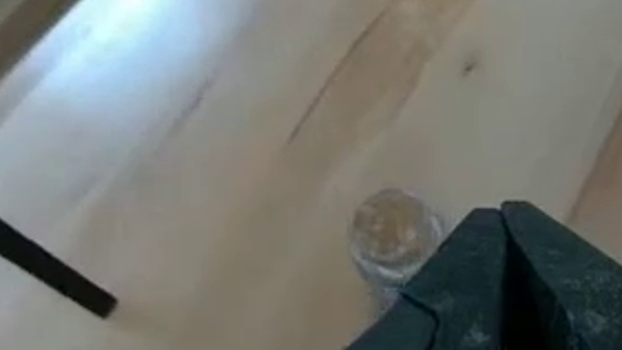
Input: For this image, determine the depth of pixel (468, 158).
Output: ~346 millimetres
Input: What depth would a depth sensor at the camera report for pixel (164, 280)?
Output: ~368 millimetres
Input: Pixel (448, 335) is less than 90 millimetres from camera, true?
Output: yes
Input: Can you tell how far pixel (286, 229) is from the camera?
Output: ~360 millimetres
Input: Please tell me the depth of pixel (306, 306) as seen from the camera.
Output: ~337 millimetres
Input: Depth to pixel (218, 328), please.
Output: ~346 millimetres
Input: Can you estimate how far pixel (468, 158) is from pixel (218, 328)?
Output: ~141 millimetres
